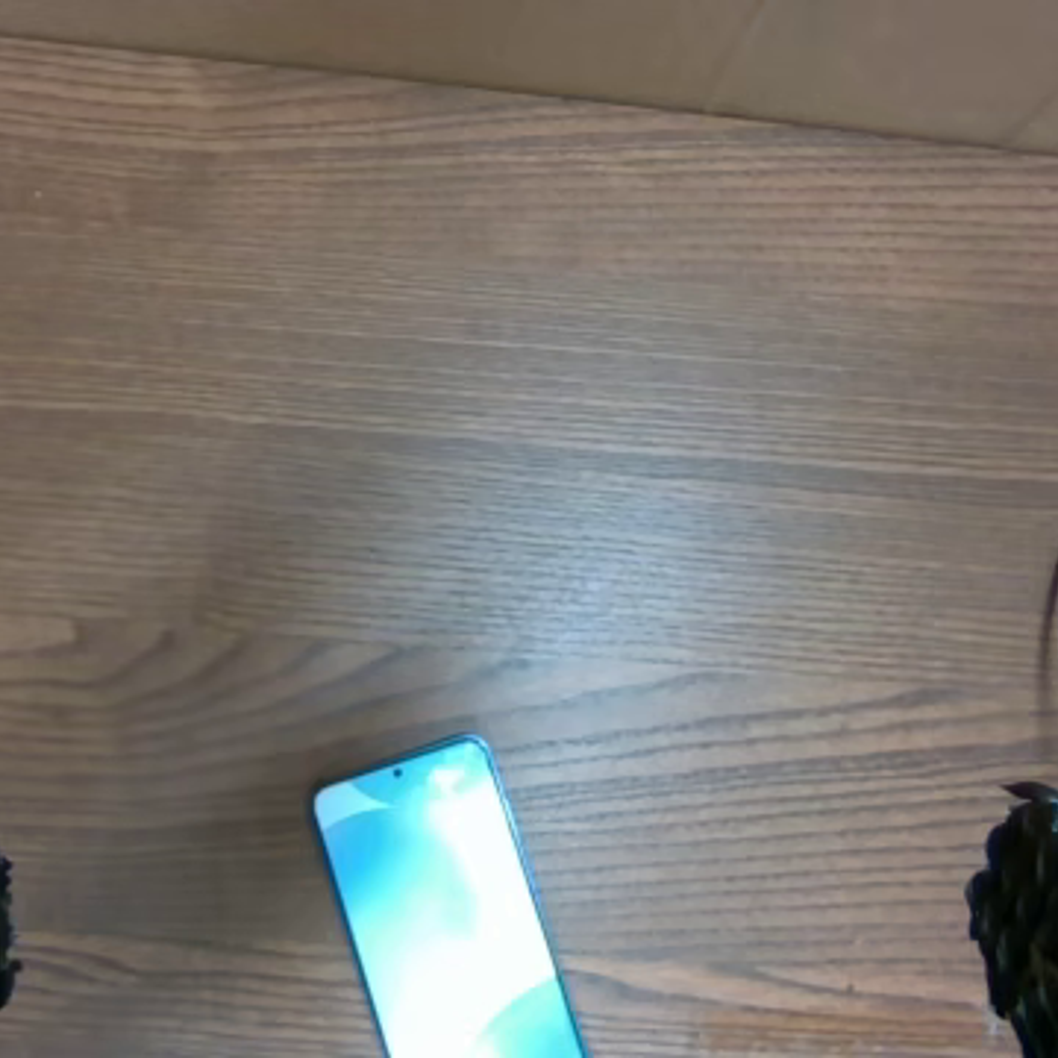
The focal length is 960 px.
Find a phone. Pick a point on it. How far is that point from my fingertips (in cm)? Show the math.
Where the fingertips would meet: at (457, 869), depth ~ 9.5 cm
Phone: at (436, 891), depth ~ 38.2 cm
Ahead = object depth - fingertip depth = 38.2 - 9.5 = 28.7 cm
Right of the fingertips ~ -1.1 cm
Down from the fingertips ~ 11.1 cm
Straight-line distance = sqrt(ahead**2 + right**2 + down**2) = sqrt(28.7**2 + (-1.1)**2 + 11.1**2) = 30.8 cm
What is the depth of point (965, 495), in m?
0.43
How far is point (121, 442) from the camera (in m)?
0.40
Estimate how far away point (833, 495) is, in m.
0.43
